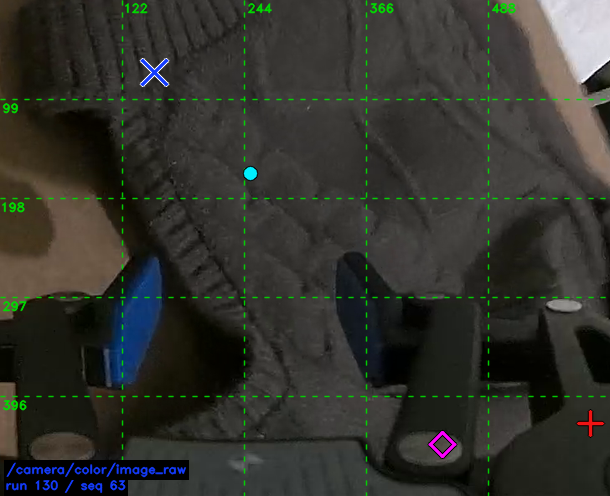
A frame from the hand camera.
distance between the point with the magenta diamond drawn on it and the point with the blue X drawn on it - 172 mm
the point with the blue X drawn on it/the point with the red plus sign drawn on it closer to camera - The point with the red plus sign drawn on it
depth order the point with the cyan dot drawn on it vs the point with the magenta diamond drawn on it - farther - The point with the cyan dot drawn on it
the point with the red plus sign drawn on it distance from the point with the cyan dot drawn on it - 181 mm
